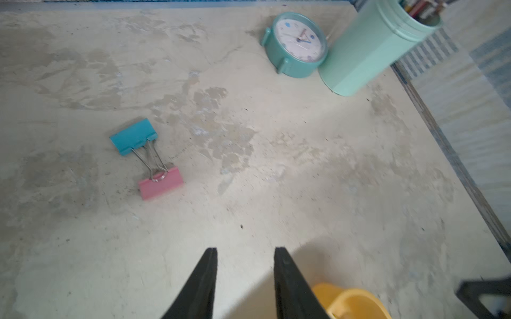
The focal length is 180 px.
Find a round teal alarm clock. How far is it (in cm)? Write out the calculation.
Pixel: (293, 42)
Edge pixels: (272, 24), (316, 67)
Size in pixels = √((316 − 272)² + (67 − 24)²) = 62 px
Physical size ≈ 11.2 cm
Depth = focal length × physical size / size in pixels = 180 × 11.2 / 62 = 32.5 cm
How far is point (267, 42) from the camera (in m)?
0.352
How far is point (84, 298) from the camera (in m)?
0.190
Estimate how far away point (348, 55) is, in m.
0.324
